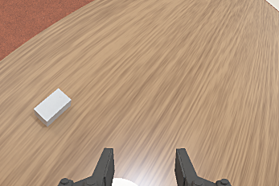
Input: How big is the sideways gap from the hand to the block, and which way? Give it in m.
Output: 0.14 metres to the left
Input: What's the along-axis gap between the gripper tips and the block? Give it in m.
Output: 0.16 metres
